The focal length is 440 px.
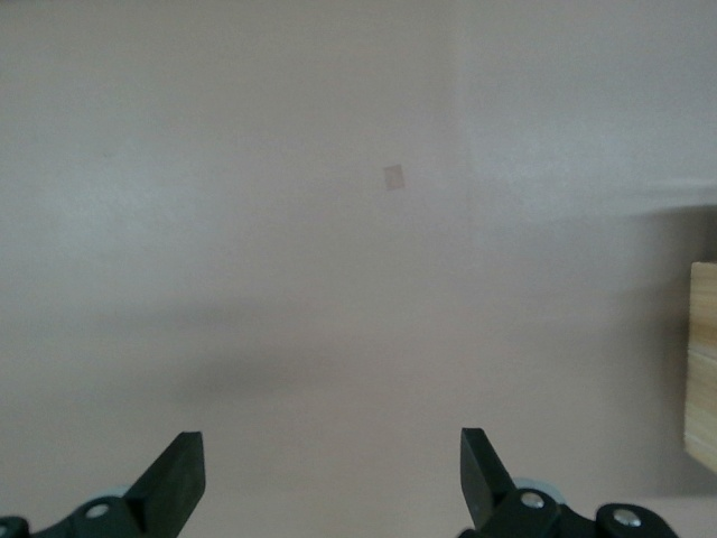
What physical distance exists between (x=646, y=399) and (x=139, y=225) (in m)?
0.714

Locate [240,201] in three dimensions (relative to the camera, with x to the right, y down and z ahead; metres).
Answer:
(-0.158, -0.094, 0.564)

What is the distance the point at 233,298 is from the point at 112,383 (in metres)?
0.212

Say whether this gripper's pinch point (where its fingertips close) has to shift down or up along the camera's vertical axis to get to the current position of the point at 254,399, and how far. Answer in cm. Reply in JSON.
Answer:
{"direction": "down", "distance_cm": 10.9}

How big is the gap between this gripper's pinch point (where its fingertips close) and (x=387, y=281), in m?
0.411

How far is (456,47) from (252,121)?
0.891 feet

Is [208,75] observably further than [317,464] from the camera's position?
No

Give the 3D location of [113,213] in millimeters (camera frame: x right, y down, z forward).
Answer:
(-329, -80, 571)

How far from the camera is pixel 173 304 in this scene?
1.907ft

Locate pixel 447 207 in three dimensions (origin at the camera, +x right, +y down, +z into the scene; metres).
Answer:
(0.110, -0.084, 0.557)

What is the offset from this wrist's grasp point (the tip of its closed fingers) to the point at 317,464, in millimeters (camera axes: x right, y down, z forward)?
(-51, 202, 435)

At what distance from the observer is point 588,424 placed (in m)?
0.582

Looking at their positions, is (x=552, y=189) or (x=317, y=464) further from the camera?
(x=317, y=464)

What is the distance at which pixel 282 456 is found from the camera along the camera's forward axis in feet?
1.966

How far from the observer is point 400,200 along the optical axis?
21.96 inches

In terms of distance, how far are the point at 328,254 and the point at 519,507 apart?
1.575 ft

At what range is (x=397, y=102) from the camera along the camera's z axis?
0.545 metres

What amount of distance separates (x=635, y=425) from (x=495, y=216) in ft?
1.119

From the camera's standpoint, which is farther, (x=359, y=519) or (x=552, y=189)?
(x=359, y=519)

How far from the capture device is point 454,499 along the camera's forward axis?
1.963 feet

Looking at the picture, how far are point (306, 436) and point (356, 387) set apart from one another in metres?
0.099

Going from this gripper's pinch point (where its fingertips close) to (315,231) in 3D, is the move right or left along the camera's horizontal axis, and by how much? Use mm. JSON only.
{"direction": "left", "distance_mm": 50}

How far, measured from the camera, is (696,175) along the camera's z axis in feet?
1.782

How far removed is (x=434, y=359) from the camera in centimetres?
57.8

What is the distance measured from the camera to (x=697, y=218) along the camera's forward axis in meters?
0.549
